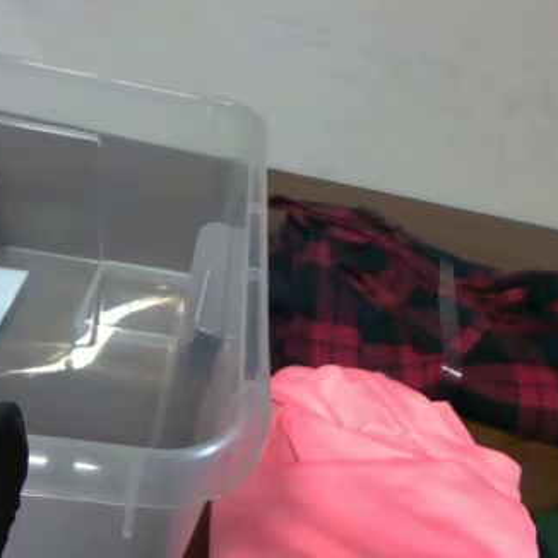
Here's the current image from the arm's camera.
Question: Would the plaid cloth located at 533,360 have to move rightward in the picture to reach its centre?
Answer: no

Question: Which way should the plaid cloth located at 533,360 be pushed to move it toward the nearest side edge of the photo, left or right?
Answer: right

